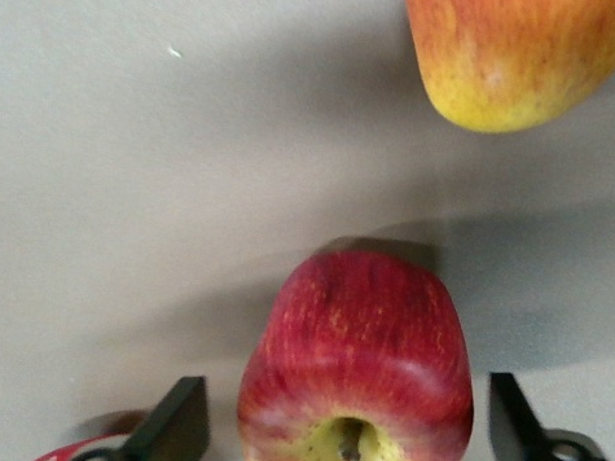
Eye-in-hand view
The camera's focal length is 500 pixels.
### what is distance of the apple at (356, 396) to the camera
Use cm.
12.4 cm

